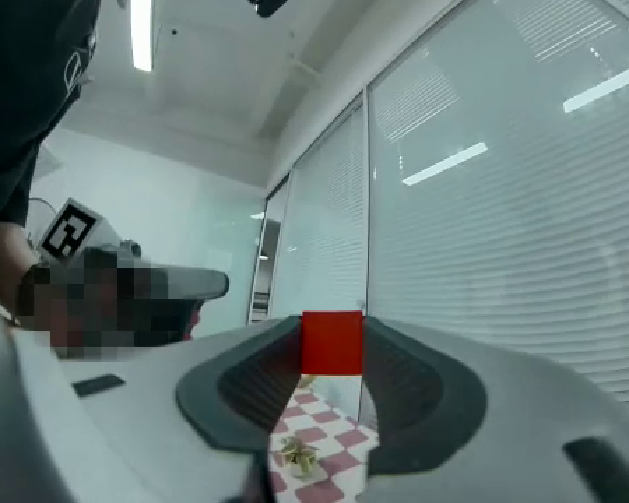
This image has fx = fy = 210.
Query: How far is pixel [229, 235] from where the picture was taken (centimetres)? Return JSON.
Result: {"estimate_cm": 253.1}
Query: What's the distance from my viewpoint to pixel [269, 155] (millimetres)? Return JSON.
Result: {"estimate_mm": 3123}
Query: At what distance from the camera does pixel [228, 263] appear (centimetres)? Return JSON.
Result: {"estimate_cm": 248.7}
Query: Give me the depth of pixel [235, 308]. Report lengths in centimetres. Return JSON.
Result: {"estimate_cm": 248.5}
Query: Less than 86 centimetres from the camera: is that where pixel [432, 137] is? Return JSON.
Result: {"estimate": true}
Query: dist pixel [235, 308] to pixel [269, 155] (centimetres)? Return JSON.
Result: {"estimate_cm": 231.2}
